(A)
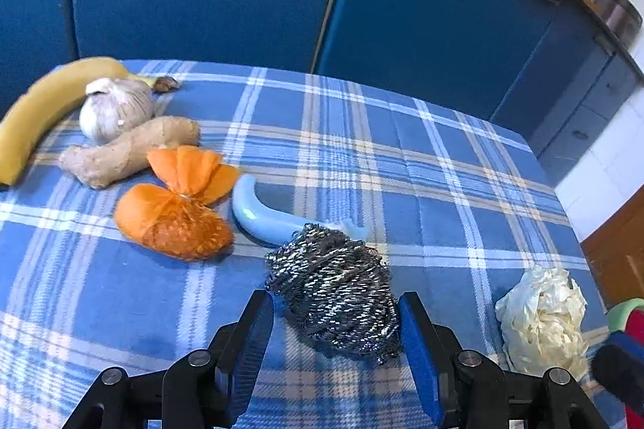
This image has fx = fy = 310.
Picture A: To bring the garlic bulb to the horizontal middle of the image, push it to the right.
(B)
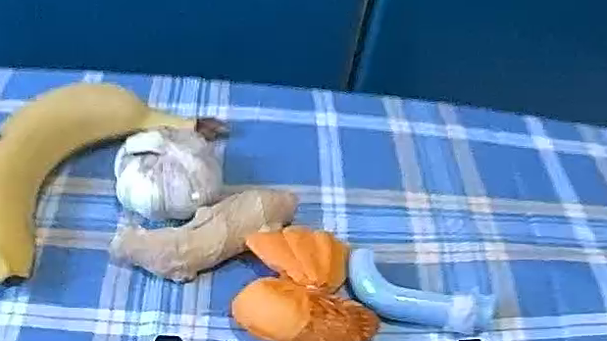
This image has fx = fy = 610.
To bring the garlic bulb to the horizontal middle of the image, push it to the right.
